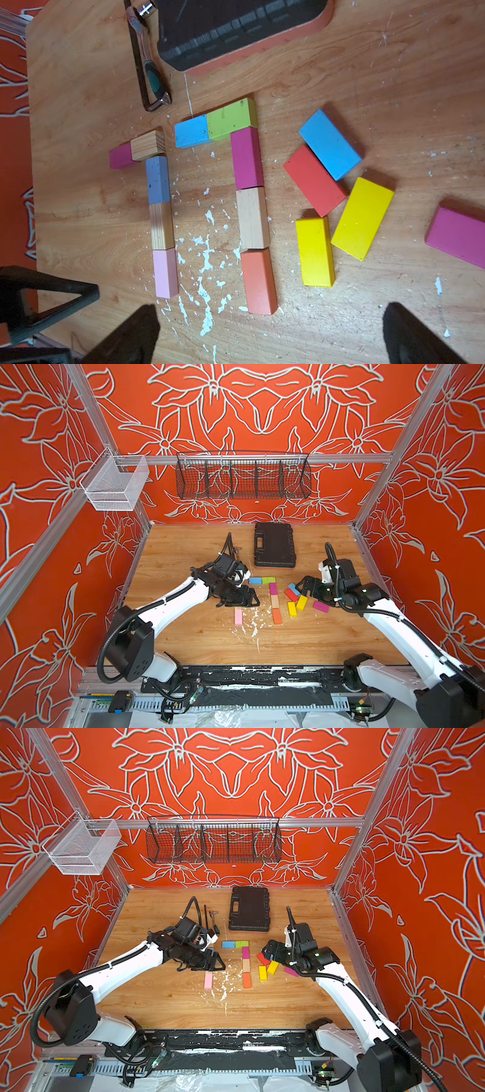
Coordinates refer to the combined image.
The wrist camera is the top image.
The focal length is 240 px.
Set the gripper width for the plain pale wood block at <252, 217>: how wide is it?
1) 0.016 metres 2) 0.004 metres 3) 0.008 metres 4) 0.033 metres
4
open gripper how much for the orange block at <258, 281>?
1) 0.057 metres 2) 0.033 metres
2
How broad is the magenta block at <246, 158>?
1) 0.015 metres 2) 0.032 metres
2
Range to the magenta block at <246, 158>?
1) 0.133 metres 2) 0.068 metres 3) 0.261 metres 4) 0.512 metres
3
